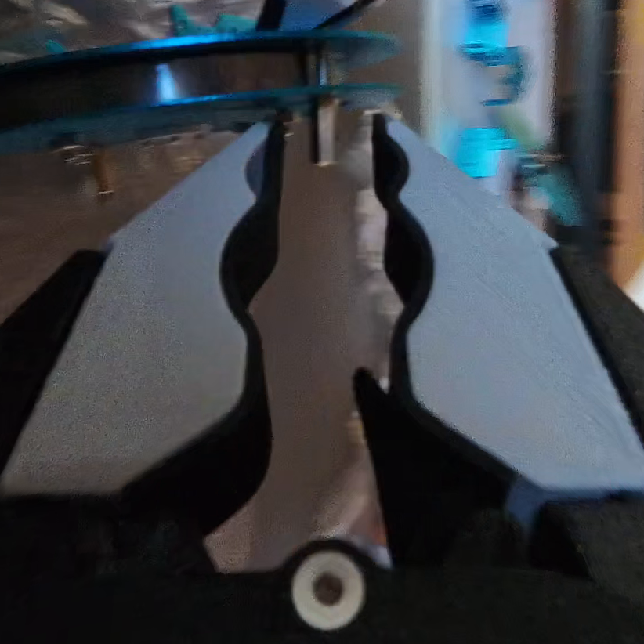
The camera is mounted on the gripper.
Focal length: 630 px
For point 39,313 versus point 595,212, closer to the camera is point 39,313.
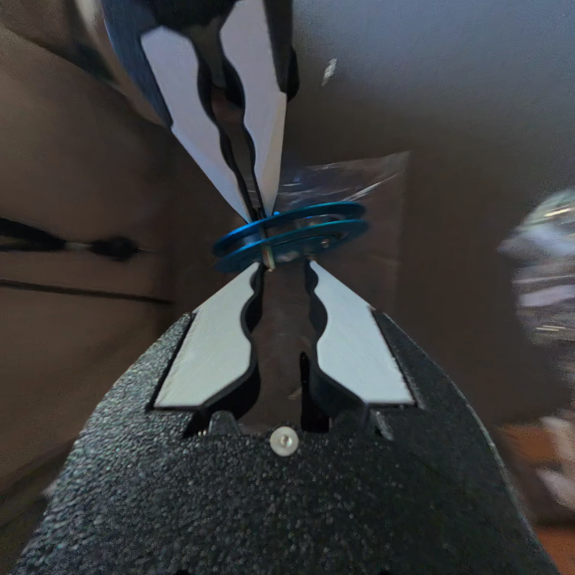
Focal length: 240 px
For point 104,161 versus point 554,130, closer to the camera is point 554,130.
